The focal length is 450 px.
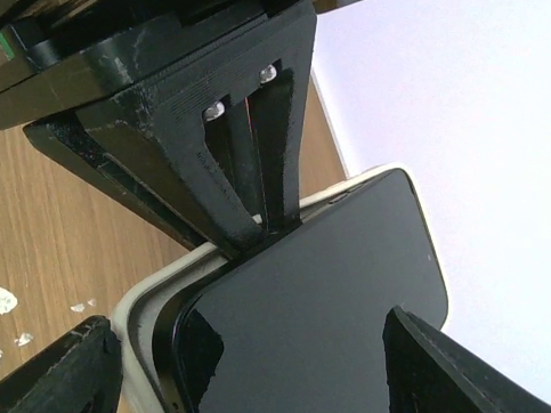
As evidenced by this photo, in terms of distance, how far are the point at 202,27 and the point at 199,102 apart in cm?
1.4

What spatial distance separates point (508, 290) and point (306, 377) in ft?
1.528

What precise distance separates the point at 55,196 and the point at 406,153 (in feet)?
1.374

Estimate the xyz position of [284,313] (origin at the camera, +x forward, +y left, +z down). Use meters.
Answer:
(0.115, -0.002, 0.027)

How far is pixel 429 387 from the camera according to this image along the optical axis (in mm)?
76

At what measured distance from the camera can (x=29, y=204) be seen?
1.004 feet

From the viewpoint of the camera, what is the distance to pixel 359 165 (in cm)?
62.2

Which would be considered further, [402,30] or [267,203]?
[402,30]

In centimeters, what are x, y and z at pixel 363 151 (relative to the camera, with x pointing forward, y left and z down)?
(61.6, -12.0, -7.6)

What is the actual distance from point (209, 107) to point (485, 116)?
1.599 feet

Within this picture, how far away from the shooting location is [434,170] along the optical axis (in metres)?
0.551

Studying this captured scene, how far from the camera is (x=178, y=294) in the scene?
0.096 metres

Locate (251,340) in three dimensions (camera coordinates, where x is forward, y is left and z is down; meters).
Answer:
(0.104, 0.006, 0.031)

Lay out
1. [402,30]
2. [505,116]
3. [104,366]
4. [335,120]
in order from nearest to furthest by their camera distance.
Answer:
1. [104,366]
2. [505,116]
3. [402,30]
4. [335,120]

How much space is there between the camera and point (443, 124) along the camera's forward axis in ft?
1.764

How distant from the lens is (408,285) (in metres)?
0.173

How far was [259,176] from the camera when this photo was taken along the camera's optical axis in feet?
0.444

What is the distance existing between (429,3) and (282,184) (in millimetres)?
504

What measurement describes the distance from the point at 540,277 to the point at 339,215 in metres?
0.432

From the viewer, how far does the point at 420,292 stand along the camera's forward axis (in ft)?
0.585

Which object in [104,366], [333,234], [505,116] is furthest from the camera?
[505,116]

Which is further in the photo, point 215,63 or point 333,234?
point 333,234

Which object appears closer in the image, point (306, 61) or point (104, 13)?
point (104, 13)
